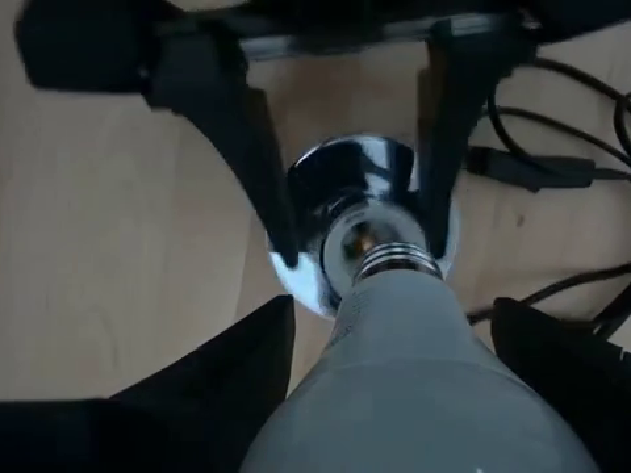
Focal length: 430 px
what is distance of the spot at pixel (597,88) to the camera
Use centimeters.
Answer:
about 21.8 cm
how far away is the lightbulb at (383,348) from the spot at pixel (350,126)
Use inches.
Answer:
about 7.0 in
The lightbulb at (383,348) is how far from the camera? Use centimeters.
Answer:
about 6.9 cm
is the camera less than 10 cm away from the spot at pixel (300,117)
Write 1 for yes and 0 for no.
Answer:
0
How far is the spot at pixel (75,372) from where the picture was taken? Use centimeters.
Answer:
about 25.7 cm
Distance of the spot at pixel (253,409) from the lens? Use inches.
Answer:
about 3.1 in
